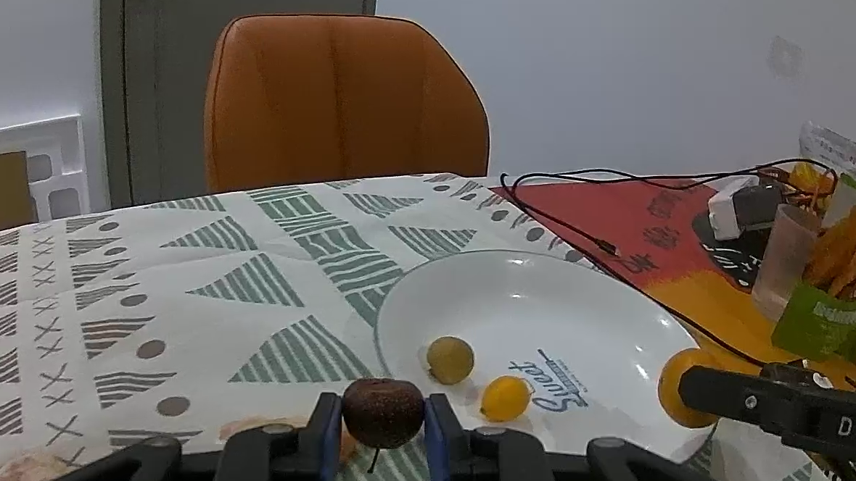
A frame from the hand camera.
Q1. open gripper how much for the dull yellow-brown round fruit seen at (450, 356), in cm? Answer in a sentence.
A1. A gripper closing on the dull yellow-brown round fruit seen at (450, 356) needs an opening of about 2.6 cm.

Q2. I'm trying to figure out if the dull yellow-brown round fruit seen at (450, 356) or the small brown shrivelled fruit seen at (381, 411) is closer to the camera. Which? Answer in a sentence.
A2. From the camera's viewpoint, the closer of the dull yellow-brown round fruit seen at (450, 356) and the small brown shrivelled fruit seen at (381, 411) is the small brown shrivelled fruit.

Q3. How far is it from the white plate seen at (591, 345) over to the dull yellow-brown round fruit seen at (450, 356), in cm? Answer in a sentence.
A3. The segment joining the white plate seen at (591, 345) and the dull yellow-brown round fruit seen at (450, 356) has a length of 11.3 cm.

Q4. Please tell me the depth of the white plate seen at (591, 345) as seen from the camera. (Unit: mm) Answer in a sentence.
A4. The distance from the camera to the white plate seen at (591, 345) is 342 mm.

